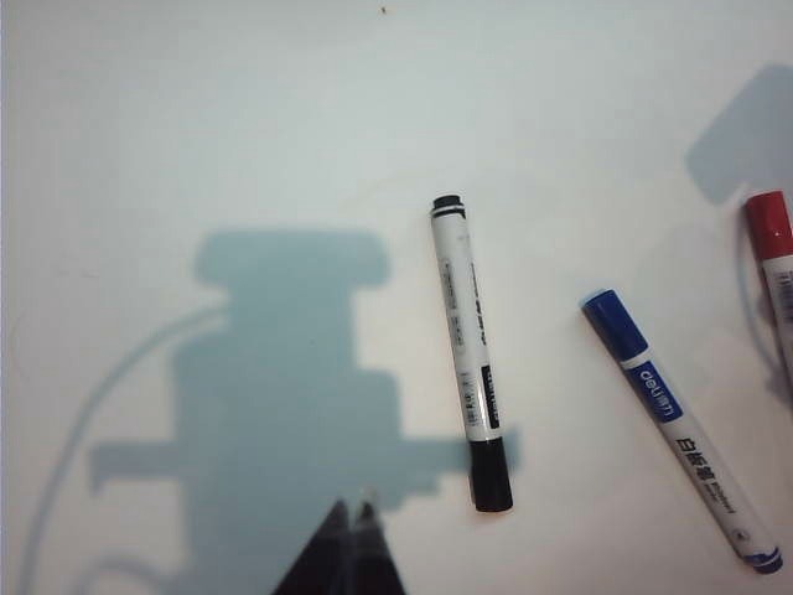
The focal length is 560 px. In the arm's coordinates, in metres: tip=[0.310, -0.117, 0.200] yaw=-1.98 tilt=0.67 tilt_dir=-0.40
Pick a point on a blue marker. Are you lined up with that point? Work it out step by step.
Blue marker: at (739, 521)
Where the gripper would land if lowered vertically: (387, 438)
Gap right in the picture ≈ 0.159 m
Gap up in the picture ≈ -0.033 m
Picture right, in the arm's axes = (cos(yaw), sin(yaw)) = (cos(-1.98), sin(-1.98)) = (-0.398, -0.917)
Picture up, in the arm's axes = (-sin(yaw), cos(yaw)) = (0.917, -0.398)
Move = gap right × picture right + gap up × picture up = 0.159 × (-0.398, -0.917) + (-0.033) × (0.917, -0.398) = (-0.094, -0.133) m
New position = tip + move = (0.310, -0.117) + (-0.094, -0.133) = (0.216, -0.250) m
Length of the move = √((-0.094)² + (-0.133)²) = 0.163 m
Lined up (within 0.02 m)? 0.163 ≥ 0.02, so no
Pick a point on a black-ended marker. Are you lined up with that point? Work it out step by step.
Black-ended marker: at (491, 490)
Where the gripper would land if lowered vertically: (387, 438)
Gap right in the picture ≈ 0.047 m
Gap up in the picture ≈ -0.021 m
Picture right, in the arm's axes = (cos(yaw), sin(yaw)) = (cos(-1.98), sin(-1.98)) = (-0.398, -0.917)
Picture up, in the arm's axes = (-sin(yaw), cos(yaw)) = (0.917, -0.398)
Move = gap right × picture right + gap up × picture up = 0.047 × (-0.398, -0.917) + (-0.021) × (0.917, -0.398) = (-0.038, -0.035) m
New position = tip + move = (0.310, -0.117) + (-0.038, -0.035) = (0.272, -0.152) m
Length of the move = √((-0.038)² + (-0.035)²) = 0.052 m
Lined up (within 0.02 m)? 0.052 ≥ 0.02, so no
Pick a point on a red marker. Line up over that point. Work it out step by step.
Red marker: at (766, 211)
Where the gripper would land if lowered vertically: (387, 438)
Gap right in the picture ≈ 0.177 m
Gap up in the picture ≈ 0.109 m
Picture right, in the arm's axes = (cos(yaw), sin(yaw)) = (cos(-1.98), sin(-1.98)) = (-0.398, -0.917)
Picture up, in the arm's axes = (-sin(yaw), cos(yaw)) = (0.917, -0.398)
Move = gap right × picture right + gap up × picture up = 0.177 × (-0.398, -0.917) + 0.109 × (0.917, -0.398) = (0.030, -0.206) m
New position = tip + move = (0.310, -0.117) + (0.030, -0.206) = (0.340, -0.323) m
Length of the move = √(0.030² + (-0.206)²) = 0.208 m
Lined up already (within 0.02 m)? 0.208 ≥ 0.02, so no
